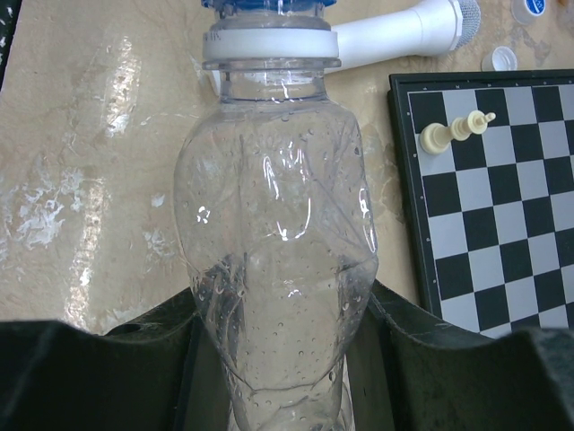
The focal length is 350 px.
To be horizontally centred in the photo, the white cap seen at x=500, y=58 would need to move left.
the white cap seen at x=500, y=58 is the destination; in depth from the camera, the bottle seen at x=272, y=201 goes farther
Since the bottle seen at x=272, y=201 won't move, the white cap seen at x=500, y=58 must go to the left in the image to meet it.
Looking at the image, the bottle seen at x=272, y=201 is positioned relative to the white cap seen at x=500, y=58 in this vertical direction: down.
